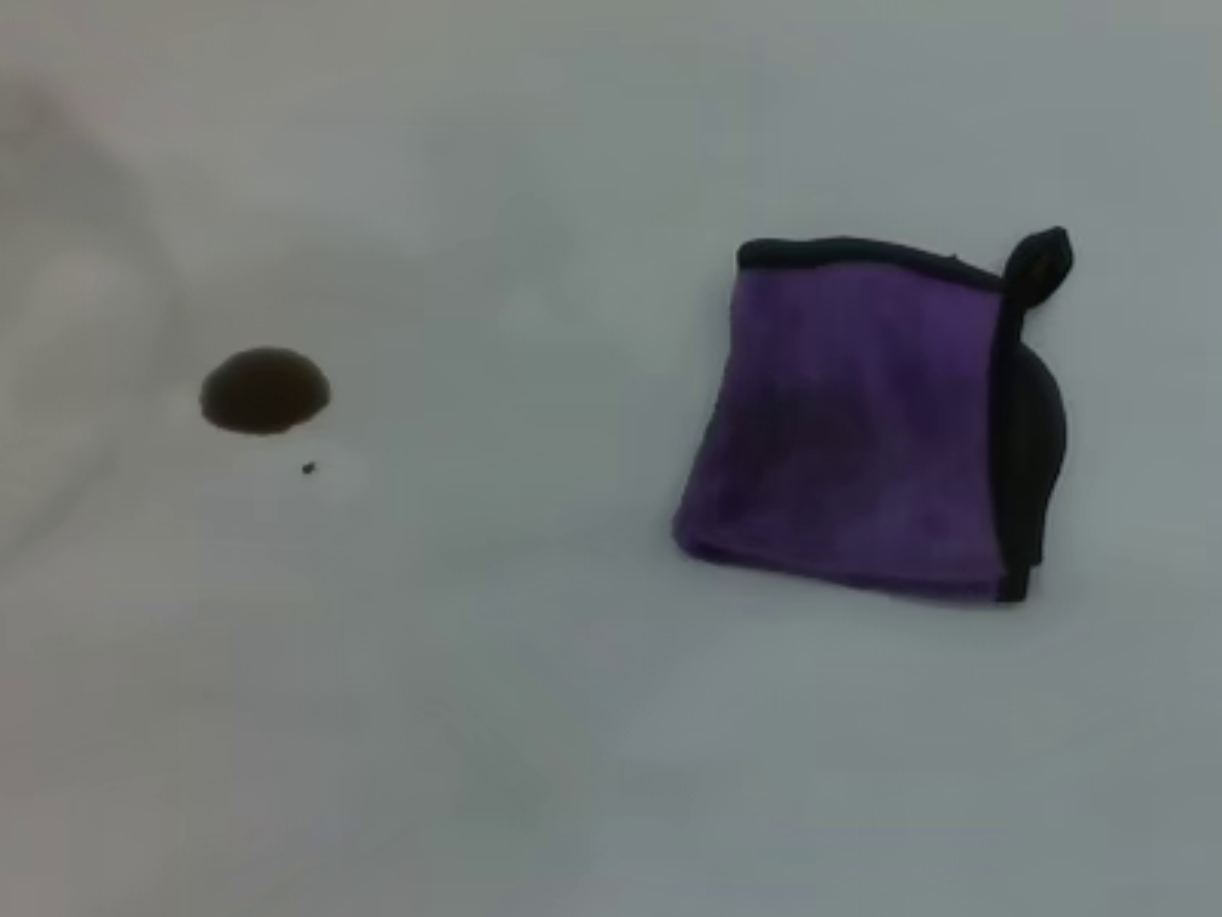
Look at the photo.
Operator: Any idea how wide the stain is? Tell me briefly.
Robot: The stain measures 4 cm across.
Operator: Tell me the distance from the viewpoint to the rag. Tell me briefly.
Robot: From the lens, the rag is about 58 cm away.
